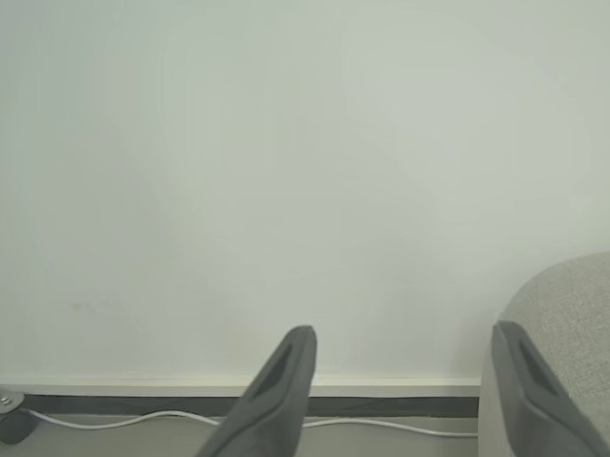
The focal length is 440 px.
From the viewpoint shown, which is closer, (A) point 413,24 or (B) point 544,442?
(B) point 544,442

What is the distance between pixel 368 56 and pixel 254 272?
0.300 metres

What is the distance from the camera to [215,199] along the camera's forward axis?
565 mm

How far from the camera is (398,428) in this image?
62.1cm

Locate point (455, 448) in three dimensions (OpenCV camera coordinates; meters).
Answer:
(0.210, 0.315, 0.564)

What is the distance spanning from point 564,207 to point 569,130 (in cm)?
8.4

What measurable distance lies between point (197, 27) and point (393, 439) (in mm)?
569

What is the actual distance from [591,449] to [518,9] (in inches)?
16.81

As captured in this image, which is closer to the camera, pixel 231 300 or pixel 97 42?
pixel 97 42

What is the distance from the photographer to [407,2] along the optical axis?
1.363ft

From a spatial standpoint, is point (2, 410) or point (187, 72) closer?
point (187, 72)

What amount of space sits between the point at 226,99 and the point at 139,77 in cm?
9.3

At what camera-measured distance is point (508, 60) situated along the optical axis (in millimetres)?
407

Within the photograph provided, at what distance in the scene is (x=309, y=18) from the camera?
448 millimetres

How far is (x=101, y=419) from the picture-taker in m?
0.794

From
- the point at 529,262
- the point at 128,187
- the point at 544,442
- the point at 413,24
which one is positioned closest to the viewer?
the point at 544,442

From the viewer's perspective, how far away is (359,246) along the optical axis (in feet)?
1.768

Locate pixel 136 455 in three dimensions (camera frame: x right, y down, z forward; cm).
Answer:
(-26.3, 35.5, 69.7)

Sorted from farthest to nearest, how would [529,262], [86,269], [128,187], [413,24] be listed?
[86,269], [128,187], [529,262], [413,24]

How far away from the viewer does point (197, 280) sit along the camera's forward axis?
2.062 feet

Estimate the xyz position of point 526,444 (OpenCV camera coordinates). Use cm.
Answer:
(4.2, 4.1, 7.3)

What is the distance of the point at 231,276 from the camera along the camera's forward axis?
611mm

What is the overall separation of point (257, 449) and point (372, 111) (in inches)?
16.86
